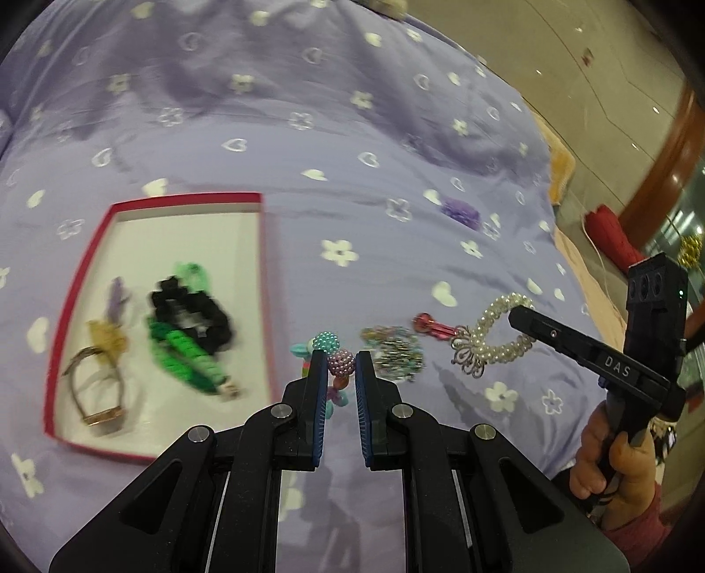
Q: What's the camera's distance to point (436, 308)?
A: 31.9 centimeters
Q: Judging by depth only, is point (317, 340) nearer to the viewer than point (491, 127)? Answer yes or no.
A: yes
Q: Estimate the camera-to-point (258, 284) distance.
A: 26.4 centimeters
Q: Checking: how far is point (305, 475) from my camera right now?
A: 15.6 centimeters
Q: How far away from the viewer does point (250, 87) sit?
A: 37.5 centimeters
